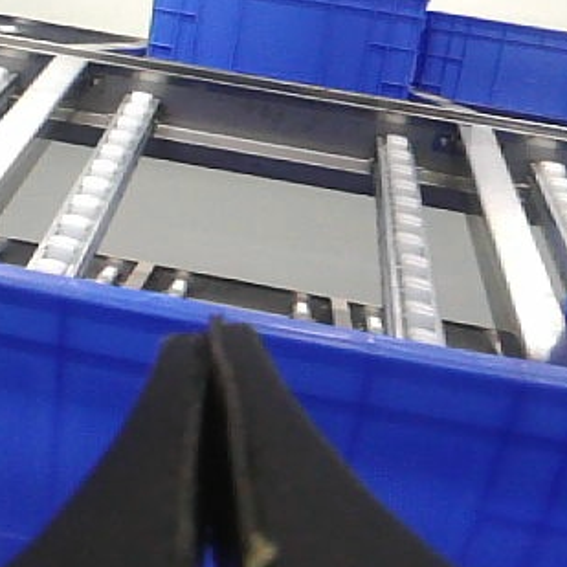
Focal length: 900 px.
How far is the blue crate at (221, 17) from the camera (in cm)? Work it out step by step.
Physical span ≈ 41.2 cm
Opposite edges: (155, 8), (416, 48)
Span in the image = √((416 - 155)² + (48 - 8)²) = 264 px
Distance from the camera = focal length × physical span / span in the image = 900 × 41.2 / 264 = 140.5 cm
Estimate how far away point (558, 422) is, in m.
0.397
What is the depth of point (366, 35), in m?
1.403
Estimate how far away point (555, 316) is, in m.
0.708
